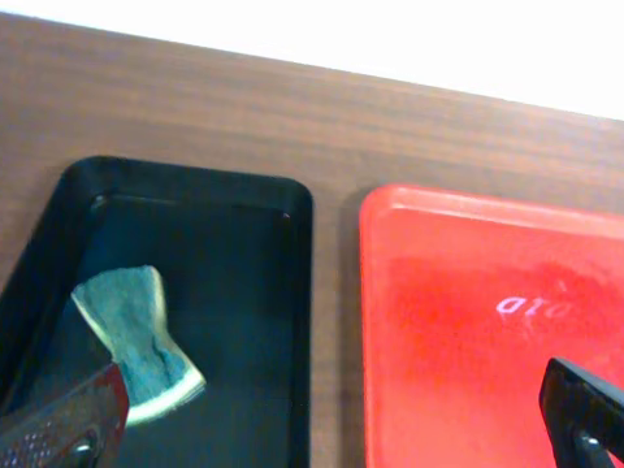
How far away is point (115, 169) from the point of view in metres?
0.340

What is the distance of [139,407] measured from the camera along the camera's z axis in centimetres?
24.3

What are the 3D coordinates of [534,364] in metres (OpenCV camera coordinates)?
(0.177, 0.103, 0.322)

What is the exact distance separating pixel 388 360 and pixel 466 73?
15.76 inches

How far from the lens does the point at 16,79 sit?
1.421ft

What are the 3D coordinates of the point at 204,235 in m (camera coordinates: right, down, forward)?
(-0.087, 0.002, 0.349)

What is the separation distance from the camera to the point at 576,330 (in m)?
0.347

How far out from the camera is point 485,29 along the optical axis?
48.4cm

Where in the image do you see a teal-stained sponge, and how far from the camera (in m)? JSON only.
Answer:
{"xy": [134, 343], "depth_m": 0.258}

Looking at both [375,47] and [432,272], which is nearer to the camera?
[432,272]

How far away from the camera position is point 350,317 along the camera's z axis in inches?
12.86

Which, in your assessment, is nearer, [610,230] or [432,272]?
[432,272]

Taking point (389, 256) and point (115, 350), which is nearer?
point (115, 350)

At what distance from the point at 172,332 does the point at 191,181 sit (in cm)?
12.2

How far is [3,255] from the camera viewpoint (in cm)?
31.7

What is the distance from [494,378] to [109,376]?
296mm

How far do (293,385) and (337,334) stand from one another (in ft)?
0.169

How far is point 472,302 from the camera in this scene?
35.0cm
